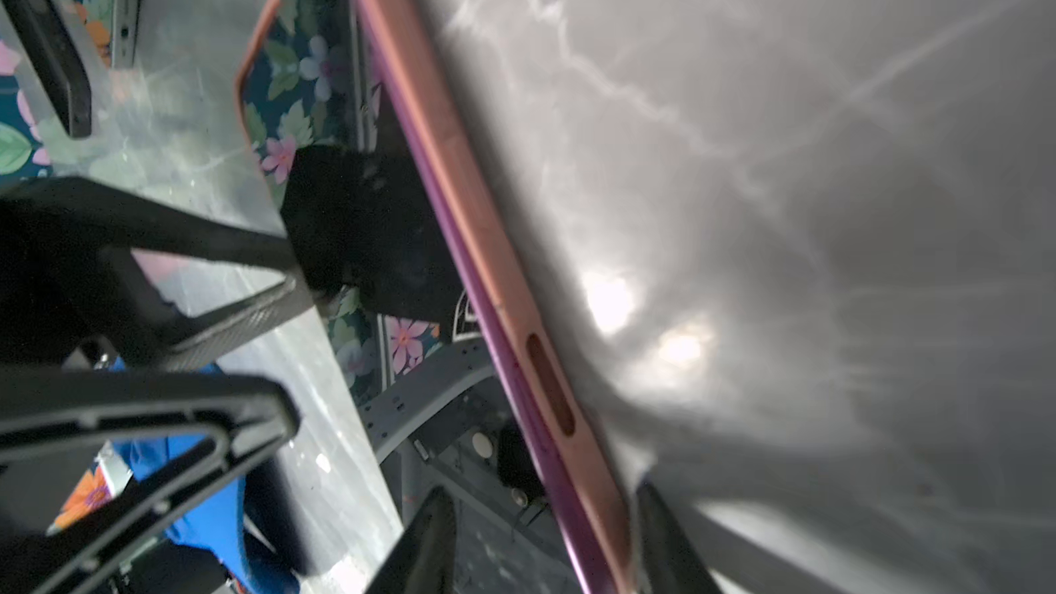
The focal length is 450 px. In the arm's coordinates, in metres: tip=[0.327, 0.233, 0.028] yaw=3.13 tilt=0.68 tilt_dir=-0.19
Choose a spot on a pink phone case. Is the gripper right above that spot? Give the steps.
Pink phone case: at (586, 498)
Where the gripper would land: (541, 497)
Gap right in the image ≈ 0.010 m
Gap up in the image ≈ 0.005 m
Image right, in the arm's axes = (cos(yaw), sin(yaw)) = (cos(3.13), sin(3.13)) = (-1.000, 0.012)
Image up, in the arm's axes = (-sin(yaw), cos(yaw)) = (-0.012, -1.000)
Move = gap right × image right + gap up × image up = 0.010 × (-1.000, 0.012) + 0.005 × (-0.012, -1.000) = (-0.010, -0.005) m
New position = tip + move = (0.327, 0.233) + (-0.010, -0.005) = (0.317, 0.228) m
Length of the move = √((-0.010)² + (-0.005)²) = 0.011 m
Lined up (within 0.02 m)? 0.011 < 0.02, so yes
